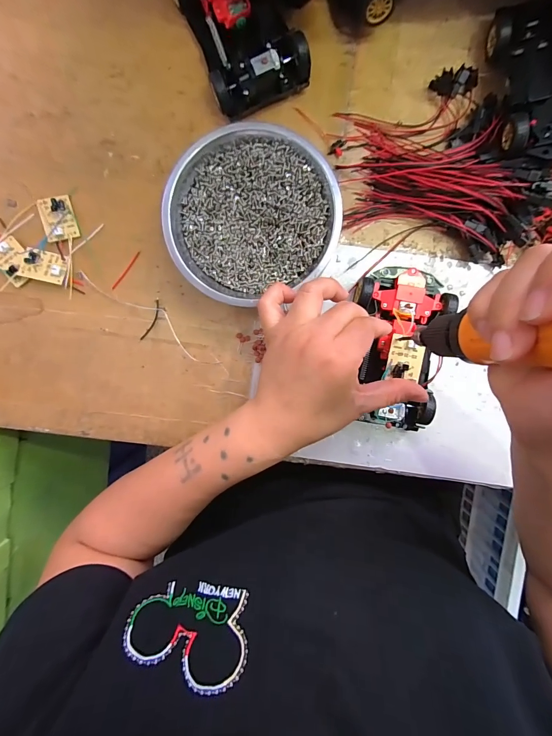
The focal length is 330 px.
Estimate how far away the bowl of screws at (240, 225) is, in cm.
29.2
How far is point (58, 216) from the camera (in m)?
0.306
